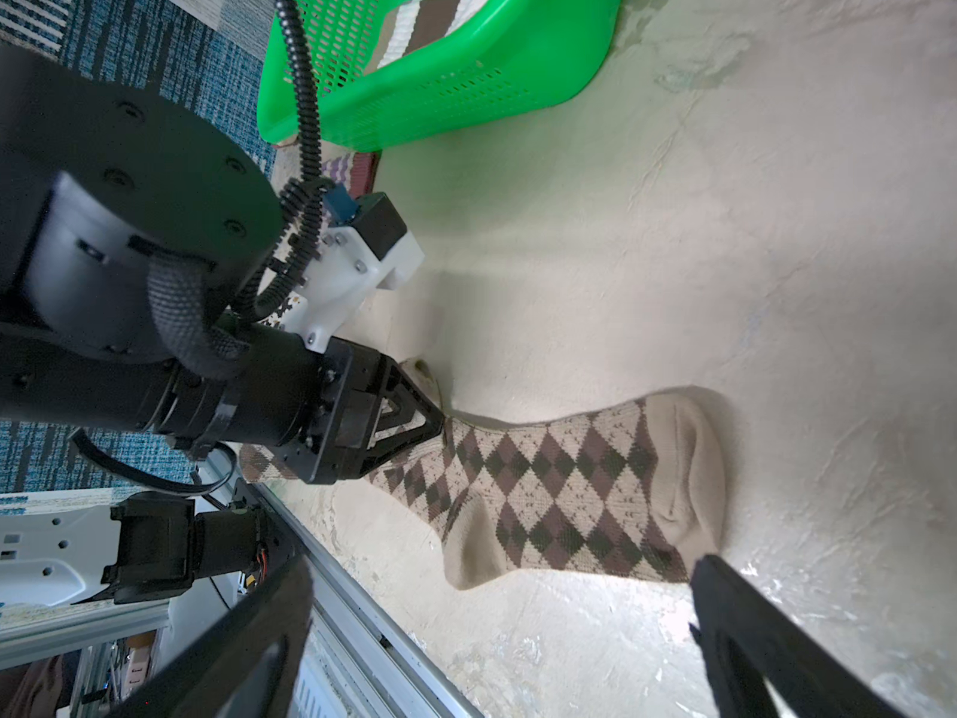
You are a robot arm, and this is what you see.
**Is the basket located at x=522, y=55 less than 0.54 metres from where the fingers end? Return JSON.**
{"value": true}

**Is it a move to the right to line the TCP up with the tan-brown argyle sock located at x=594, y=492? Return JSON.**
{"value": true}

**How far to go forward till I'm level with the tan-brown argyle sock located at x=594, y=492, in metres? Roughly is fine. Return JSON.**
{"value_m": 0.10}

